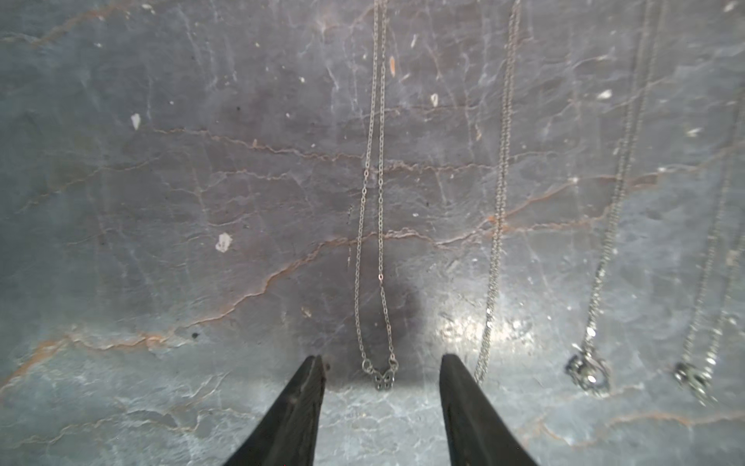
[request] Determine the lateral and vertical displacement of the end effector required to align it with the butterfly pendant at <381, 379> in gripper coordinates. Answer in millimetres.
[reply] right 3 and down 24
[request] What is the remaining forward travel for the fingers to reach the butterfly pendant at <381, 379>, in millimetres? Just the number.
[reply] 14
